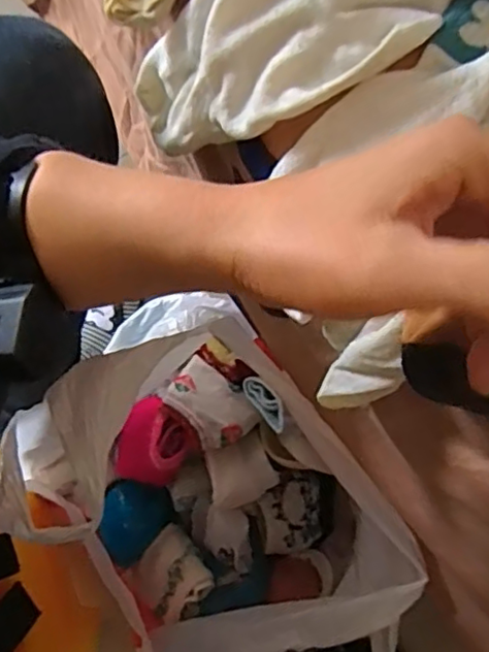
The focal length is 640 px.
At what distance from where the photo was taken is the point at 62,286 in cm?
25.8

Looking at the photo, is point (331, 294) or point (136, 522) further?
point (136, 522)

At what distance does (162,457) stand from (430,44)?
45.5 cm

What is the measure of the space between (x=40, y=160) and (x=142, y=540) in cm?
48.6

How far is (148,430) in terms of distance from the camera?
63.1cm

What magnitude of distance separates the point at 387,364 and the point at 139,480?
15.53 inches

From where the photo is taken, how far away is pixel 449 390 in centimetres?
27.3

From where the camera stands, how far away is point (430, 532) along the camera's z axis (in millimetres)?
401

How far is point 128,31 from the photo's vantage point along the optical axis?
398mm

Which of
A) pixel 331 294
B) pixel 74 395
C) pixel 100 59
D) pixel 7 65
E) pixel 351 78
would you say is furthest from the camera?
pixel 100 59

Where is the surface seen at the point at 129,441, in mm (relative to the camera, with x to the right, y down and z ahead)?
(-118, 115, 645)

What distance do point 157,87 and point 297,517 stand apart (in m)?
0.45

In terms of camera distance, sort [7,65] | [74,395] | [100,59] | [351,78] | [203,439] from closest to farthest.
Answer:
1. [351,78]
2. [7,65]
3. [74,395]
4. [100,59]
5. [203,439]

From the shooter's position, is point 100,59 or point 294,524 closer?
point 100,59

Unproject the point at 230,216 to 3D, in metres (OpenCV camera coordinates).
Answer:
(-0.005, -0.037, 0.212)

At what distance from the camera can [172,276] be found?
9.44 inches

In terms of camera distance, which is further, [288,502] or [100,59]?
[288,502]

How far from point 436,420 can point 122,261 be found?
0.19 metres

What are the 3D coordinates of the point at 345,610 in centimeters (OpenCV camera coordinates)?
(6.8, 19.7, 45.5)

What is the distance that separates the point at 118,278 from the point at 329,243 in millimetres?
95

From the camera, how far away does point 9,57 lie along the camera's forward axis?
0.33 m

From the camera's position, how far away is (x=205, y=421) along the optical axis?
0.61 metres

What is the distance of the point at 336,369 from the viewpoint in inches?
13.44
